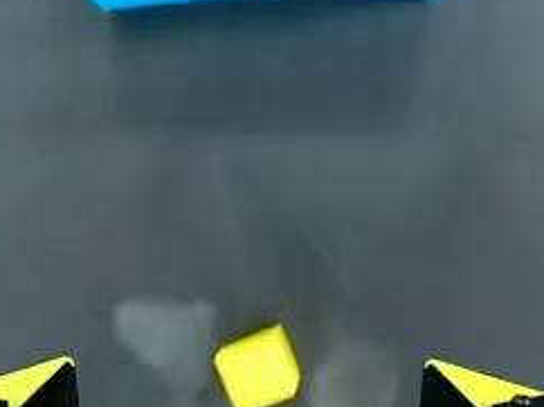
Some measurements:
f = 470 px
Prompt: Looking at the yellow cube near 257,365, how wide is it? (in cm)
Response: That'd be about 3.6 centimeters.

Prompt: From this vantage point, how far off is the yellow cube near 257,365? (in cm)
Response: 21.0 centimeters or so.

